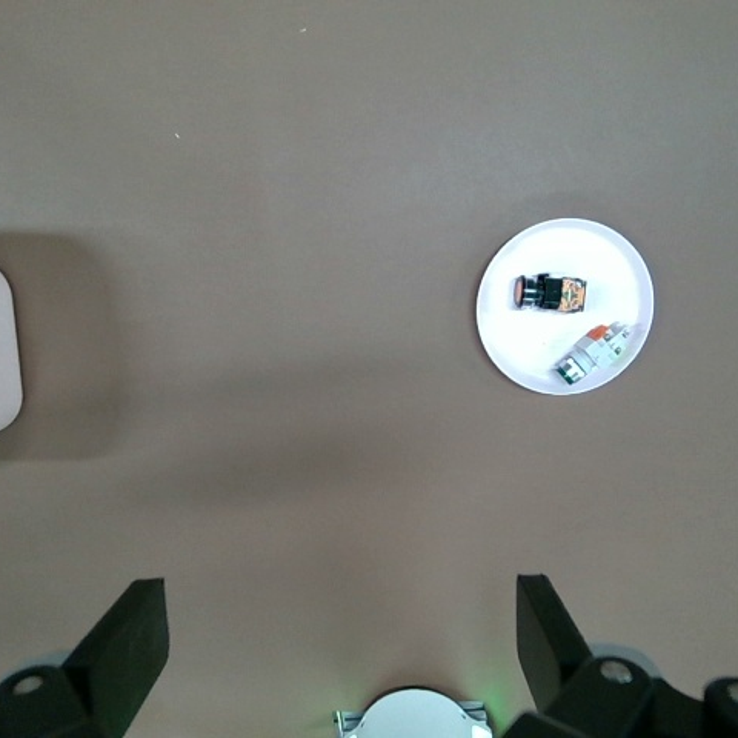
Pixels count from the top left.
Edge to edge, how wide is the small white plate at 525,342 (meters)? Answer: approx. 0.185 meters
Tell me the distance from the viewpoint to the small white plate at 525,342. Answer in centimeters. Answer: approx. 64.3 centimeters
